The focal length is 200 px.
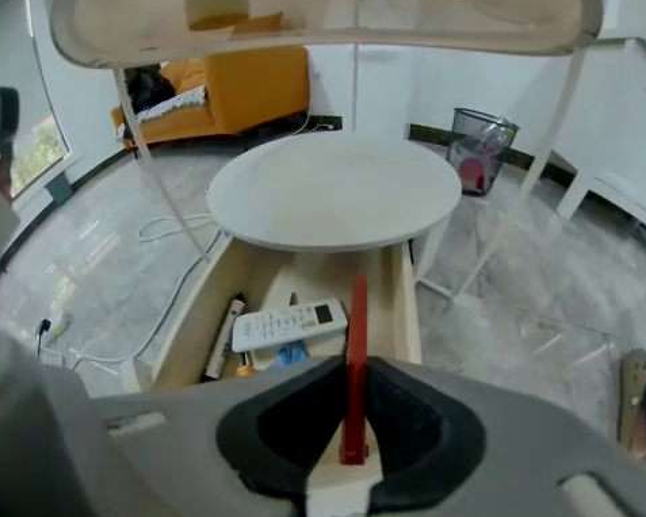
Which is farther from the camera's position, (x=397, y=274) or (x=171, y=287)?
(x=171, y=287)

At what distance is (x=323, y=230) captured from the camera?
0.702 feet

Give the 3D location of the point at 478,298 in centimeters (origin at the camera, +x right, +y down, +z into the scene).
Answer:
(30.9, 8.4, 33.4)

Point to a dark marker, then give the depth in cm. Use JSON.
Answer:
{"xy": [224, 337], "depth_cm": 23.9}

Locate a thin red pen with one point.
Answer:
(358, 341)

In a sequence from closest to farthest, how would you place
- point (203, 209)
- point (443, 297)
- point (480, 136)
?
point (443, 297), point (480, 136), point (203, 209)

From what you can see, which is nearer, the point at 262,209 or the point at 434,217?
the point at 434,217

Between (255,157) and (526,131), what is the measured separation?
129.9cm

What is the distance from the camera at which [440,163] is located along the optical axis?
33.1 centimetres

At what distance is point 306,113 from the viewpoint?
3.975 ft

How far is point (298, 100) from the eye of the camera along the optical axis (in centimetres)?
106.1

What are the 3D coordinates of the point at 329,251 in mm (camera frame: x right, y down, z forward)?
(6, -7, 200)

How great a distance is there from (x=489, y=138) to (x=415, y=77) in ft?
2.180

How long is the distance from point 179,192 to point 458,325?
1.077 m

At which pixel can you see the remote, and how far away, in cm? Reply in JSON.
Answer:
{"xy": [287, 324], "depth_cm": 23.5}

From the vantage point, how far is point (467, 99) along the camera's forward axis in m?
0.715

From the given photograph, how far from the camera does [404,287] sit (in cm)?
20.7

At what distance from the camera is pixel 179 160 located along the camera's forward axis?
45.09 inches

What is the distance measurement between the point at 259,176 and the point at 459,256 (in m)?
0.461

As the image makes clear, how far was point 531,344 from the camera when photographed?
0.247 m
